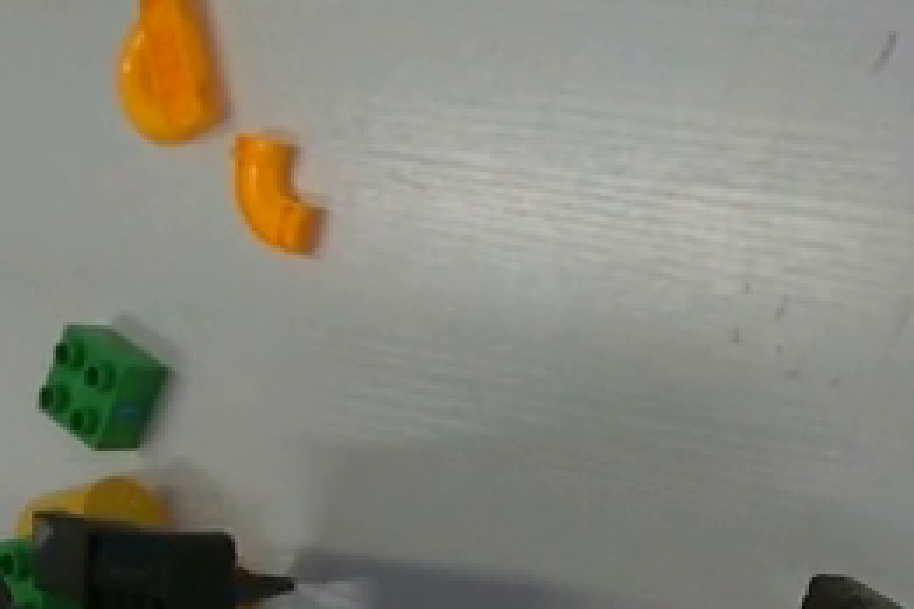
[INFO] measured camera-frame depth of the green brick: 44.2 cm.
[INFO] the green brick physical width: 3.7 cm.
